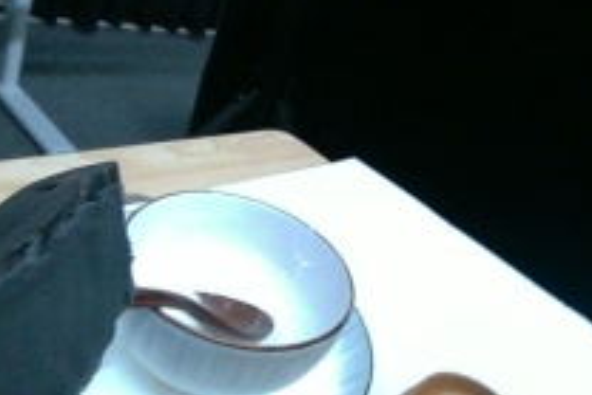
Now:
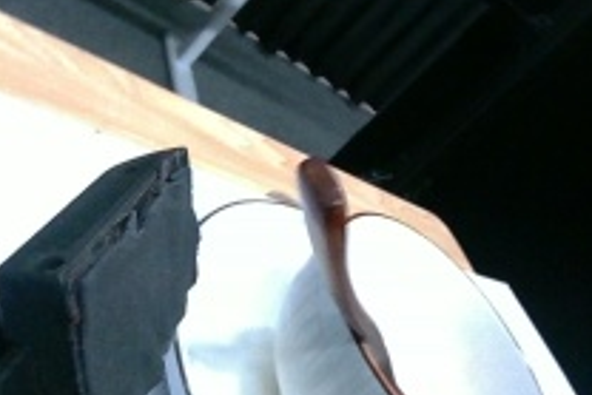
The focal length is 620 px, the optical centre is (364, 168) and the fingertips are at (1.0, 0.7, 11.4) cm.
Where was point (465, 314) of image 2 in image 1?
[270, 230]
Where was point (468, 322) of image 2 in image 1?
[270, 238]
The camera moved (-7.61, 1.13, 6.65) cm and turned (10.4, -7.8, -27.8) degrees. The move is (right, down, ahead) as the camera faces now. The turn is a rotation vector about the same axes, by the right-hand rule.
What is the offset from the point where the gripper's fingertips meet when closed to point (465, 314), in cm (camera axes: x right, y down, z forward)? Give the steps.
Match in image 1: (270, 230)
Lens distortion: small
With the camera's turn undone = (270, 230) rotated by (-10.4, 7.8, 27.8) degrees = (305, 309)
Parallax in x = 305 - 465 = -160 px
Pixels from centre = 305 - 364 = -59 px
Depth = (focal length × move right - pixels from centre × move ahead) / parallax = (620 × (-7.61) - (-59) × 6.65) / (-160) = (-4718.2 - (-392.35)) / (-160) = -4325.85 / (-160) = 27.0 cm
Right of the camera = (x - centre x) × depth / focal length = (465 - 364) × 27.0 / 620 = 4.4 cm
Down from the camera = (y - centre y) × depth / focal length = (314 - 168) × 27.0 / 620 = 6.4 cm
Offset = (right, down, depth) - fingertips = (4.4, 6.4, 27.0) - (1.0, 0.7, 11.4) = (3.4, 5.7, 15.6) cm
Would the fingertips close on that exact spot? no
